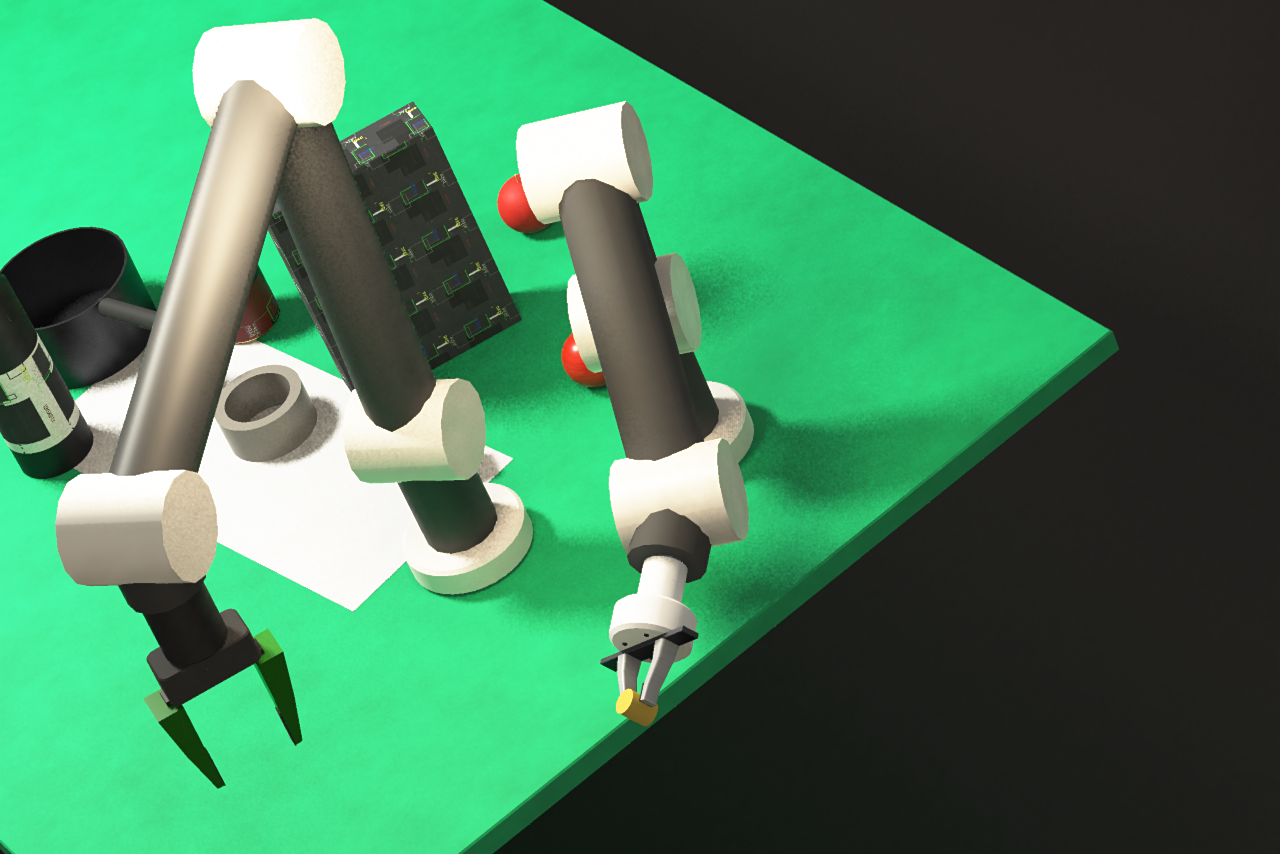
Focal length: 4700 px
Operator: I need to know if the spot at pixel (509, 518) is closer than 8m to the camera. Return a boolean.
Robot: true
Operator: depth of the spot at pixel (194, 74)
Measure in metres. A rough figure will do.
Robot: 4.5
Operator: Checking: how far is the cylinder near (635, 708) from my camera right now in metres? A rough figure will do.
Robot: 4.4
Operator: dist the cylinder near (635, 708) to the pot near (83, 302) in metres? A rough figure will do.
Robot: 1.2
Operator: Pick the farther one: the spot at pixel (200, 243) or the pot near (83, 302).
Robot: pot near (83, 302)
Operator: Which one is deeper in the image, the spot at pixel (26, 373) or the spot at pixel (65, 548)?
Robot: spot at pixel (26, 373)
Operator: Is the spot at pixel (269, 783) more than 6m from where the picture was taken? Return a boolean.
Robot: false
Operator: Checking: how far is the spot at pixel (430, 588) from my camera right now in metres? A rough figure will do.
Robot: 4.8
